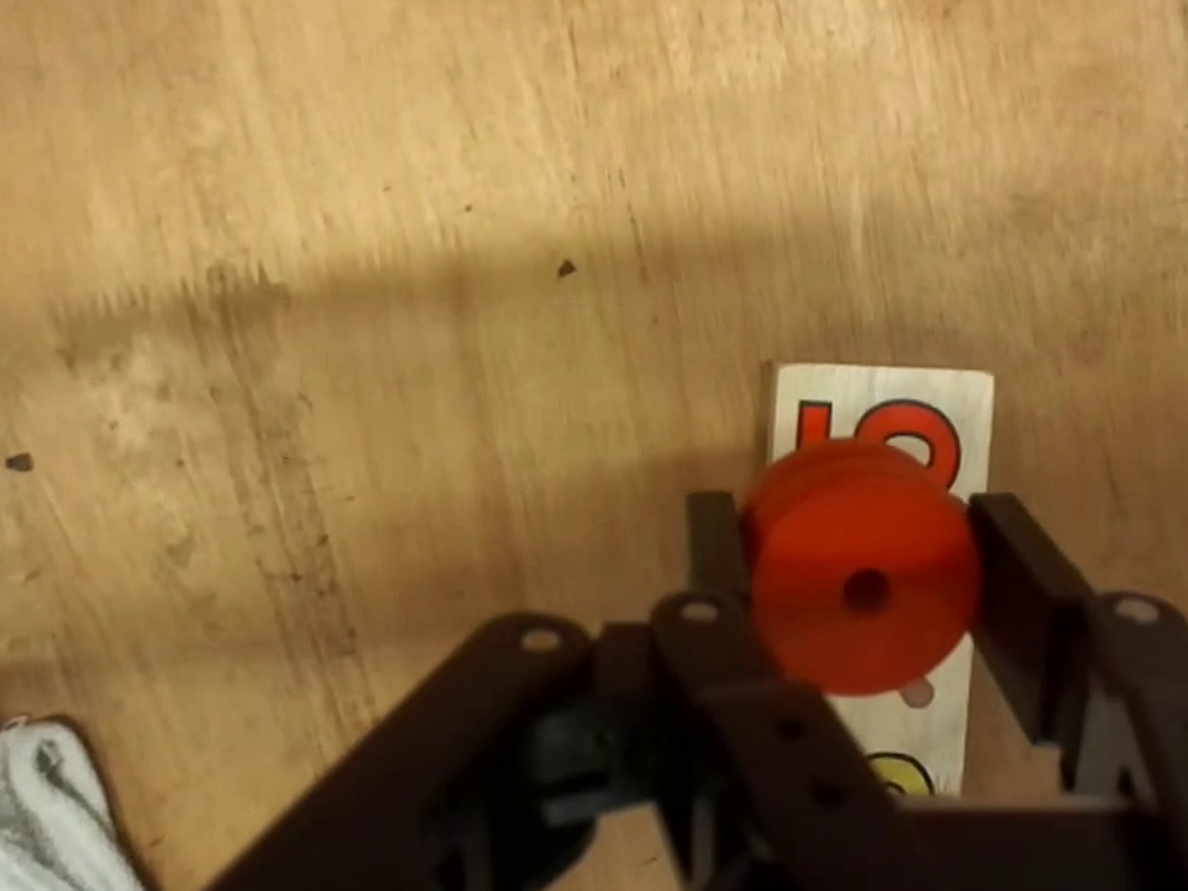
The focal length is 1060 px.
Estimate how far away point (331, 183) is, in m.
0.258
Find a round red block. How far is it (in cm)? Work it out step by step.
Location: (833, 643)
Opposite edges: (848, 439), (879, 694)
Size in the image = √((879 - 848)² + (694 - 439)²) = 257 px
Actual size ≈ 4.0 cm
Distance from the camera = focal length × actual size / size in the image = 1060 × 4.0 / 257 = 16.5 cm
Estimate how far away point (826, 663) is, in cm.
16.2
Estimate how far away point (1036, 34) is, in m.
0.261
